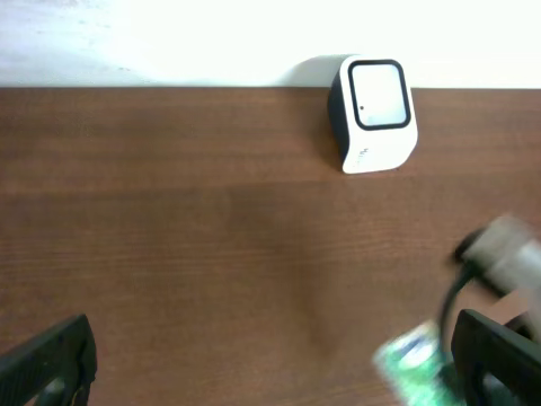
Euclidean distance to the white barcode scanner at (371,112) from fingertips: 392 mm
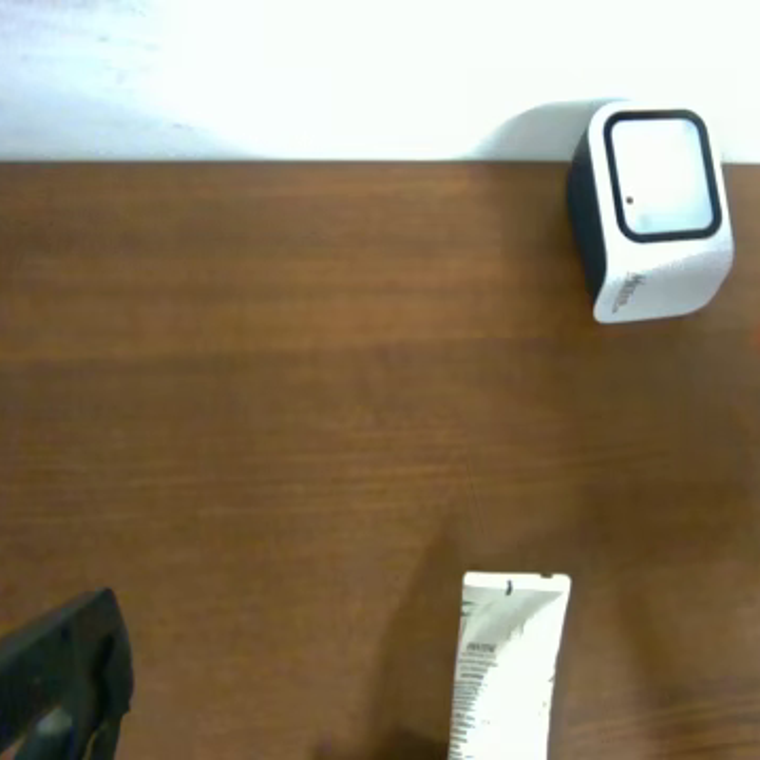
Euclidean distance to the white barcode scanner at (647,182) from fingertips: 402 mm
